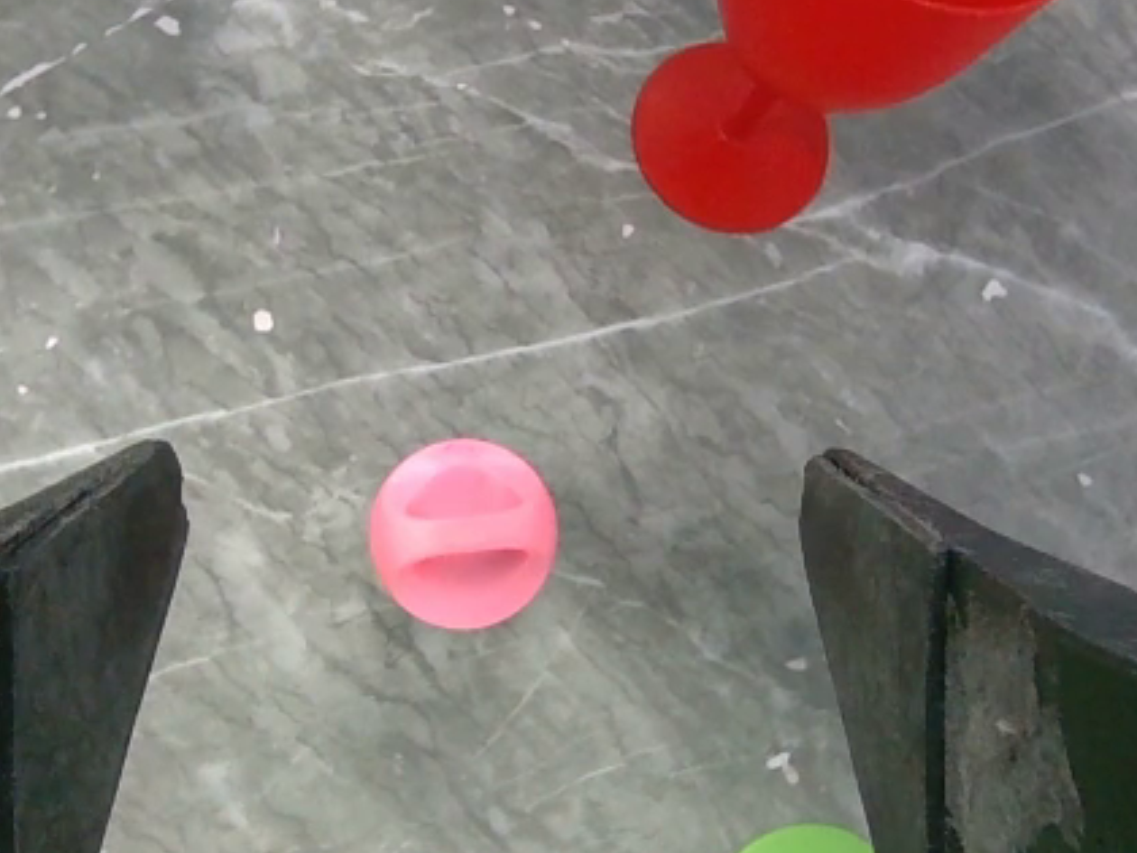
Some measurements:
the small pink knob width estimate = 4.0 centimetres
